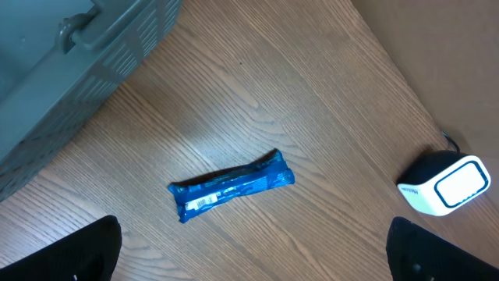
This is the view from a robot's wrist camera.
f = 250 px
Align with the blue wrapper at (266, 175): left or right?
right

Tell me how much farther the gripper must advance to line up with the blue wrapper.
~0.266 m

